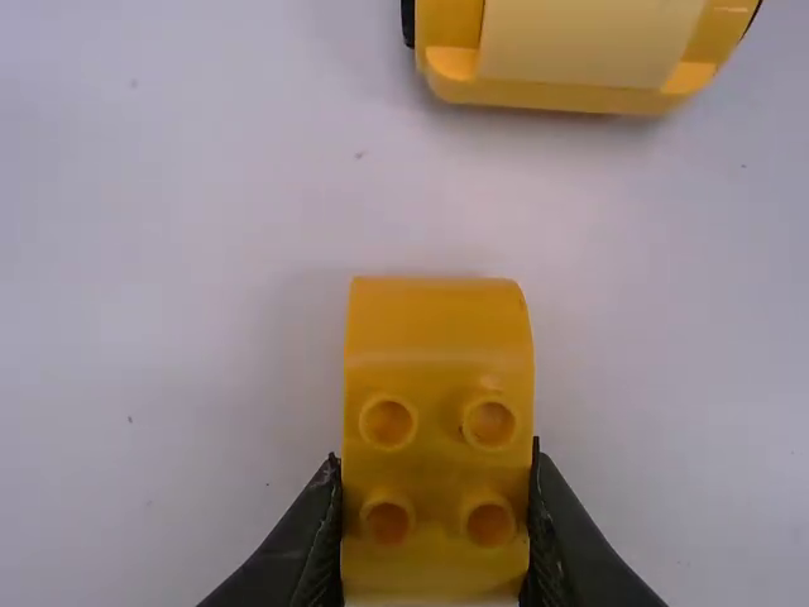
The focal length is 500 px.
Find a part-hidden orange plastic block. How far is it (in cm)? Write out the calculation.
Position in the image: (439, 348)
Edges: (344, 440), (531, 440)
Span in the image = 531 - 344 = 187 px
Physical span ≈ 3.0 cm
Depth = focal length · physical span / span in the image = 500 · 3.0 / 187 = 8.0 cm
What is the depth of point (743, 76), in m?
0.104
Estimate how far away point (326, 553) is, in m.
0.069
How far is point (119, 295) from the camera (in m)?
0.109
